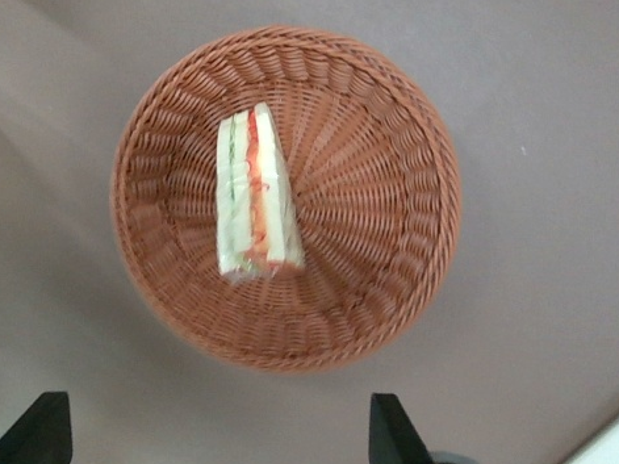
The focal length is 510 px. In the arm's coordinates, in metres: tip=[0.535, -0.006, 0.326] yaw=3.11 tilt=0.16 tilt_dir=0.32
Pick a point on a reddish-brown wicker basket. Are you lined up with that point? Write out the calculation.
Reddish-brown wicker basket: pixel (366, 138)
Spot straight below the gripper: (285, 247)
Gap right in the picture: about 0.059 m
Gap up in the picture: about 0.073 m
Picture right, in the arm's axes = (cos(yaw), sin(yaw)) = (cos(3.11), sin(3.11)) = (-1.000, 0.032)
Picture up, in the arm's axes = (-sin(yaw), cos(yaw)) = (-0.032, -1.000)
Move = gap right * picture right + gap up * picture up = 0.059 * (-1.000, 0.032) + 0.073 * (-0.032, -1.000) = (-0.061, -0.071) m
New position = tip + move = (0.535, -0.006) + (-0.061, -0.071) = (0.474, -0.077) m
Length of the move = sqrt((-0.061)^2 + (-0.071)^2) = 0.094 m
Lined up (within 0.02 m)? 0.094 >= 0.02, so no
